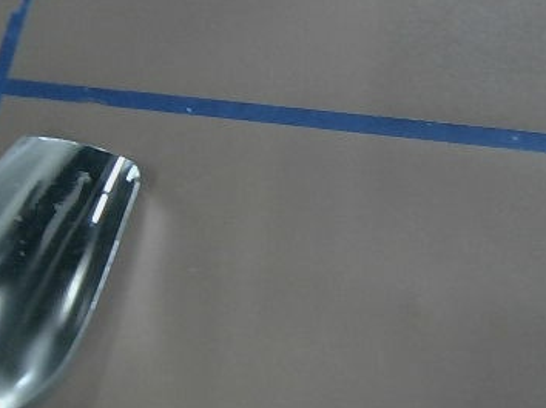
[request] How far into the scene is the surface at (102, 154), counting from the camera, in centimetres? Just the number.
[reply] 37.7
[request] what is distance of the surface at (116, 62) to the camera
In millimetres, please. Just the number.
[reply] 404
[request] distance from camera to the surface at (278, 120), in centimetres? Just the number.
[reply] 37.4
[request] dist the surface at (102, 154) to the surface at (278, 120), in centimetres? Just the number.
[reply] 9.1
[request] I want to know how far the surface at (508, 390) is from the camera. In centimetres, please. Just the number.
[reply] 31.7
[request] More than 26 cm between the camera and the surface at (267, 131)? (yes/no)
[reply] yes
